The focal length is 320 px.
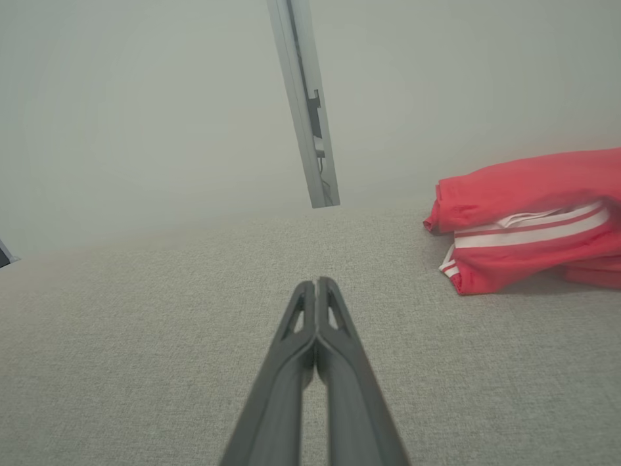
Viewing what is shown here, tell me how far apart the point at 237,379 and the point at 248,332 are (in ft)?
0.140

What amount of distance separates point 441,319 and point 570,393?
0.084 m

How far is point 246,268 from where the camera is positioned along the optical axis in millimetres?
346

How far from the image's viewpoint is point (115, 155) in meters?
0.790

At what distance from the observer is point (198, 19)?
652mm

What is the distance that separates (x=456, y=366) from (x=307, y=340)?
6.38 inches

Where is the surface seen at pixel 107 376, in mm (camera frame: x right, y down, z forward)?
(-160, 113, 246)

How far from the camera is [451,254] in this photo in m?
0.287

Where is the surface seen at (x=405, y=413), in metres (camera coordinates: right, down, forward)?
(0.055, 0.104, 0.179)

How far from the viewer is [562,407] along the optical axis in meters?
0.166

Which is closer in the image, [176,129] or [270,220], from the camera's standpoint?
[270,220]

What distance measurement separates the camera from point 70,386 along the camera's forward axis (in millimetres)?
246

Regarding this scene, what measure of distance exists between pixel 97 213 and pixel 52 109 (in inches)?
10.14

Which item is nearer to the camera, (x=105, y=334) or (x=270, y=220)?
(x=105, y=334)

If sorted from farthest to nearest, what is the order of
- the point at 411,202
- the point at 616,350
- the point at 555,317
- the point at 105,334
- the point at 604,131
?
1. the point at 604,131
2. the point at 411,202
3. the point at 105,334
4. the point at 555,317
5. the point at 616,350

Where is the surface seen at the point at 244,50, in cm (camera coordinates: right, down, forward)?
(-12.9, -35.7, 66.7)

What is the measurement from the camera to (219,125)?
0.733 metres

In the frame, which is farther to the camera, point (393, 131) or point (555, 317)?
point (393, 131)

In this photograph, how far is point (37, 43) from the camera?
0.700 m

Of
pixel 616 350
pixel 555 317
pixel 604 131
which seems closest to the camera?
pixel 616 350

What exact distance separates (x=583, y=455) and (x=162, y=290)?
13.83 inches

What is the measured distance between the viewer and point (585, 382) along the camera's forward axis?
0.573 feet

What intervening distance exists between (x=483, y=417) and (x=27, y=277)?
625mm
